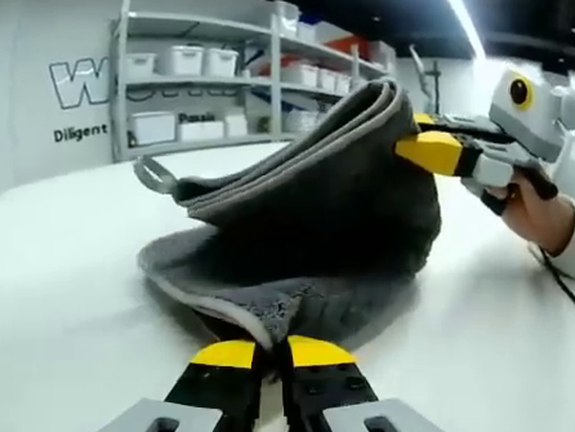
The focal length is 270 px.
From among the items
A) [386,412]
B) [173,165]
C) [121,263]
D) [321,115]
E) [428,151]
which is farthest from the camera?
[321,115]

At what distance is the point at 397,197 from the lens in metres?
0.20

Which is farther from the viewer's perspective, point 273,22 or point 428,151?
point 273,22

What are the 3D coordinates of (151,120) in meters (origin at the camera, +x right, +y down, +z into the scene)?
(-1.143, -0.818, 2.027)

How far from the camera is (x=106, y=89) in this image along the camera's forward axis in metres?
1.94

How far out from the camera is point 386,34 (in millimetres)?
3944

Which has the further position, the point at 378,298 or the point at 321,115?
the point at 321,115

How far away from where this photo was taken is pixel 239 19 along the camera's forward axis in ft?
8.66

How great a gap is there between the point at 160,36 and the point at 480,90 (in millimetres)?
5298

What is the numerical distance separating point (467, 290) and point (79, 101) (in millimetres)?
2790

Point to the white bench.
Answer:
[17,333]

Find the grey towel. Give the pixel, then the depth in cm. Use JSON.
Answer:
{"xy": [301, 230], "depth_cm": 20.5}

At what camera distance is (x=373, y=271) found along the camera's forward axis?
184 millimetres

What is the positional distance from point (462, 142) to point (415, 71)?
579.6 cm

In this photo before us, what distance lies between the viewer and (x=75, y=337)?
0.415 feet

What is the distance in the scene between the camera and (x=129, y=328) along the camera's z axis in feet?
0.48

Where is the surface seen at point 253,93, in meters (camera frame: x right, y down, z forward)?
(-0.395, -1.485, 3.076)

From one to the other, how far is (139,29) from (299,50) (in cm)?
193.7

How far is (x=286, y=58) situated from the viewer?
325.7 cm
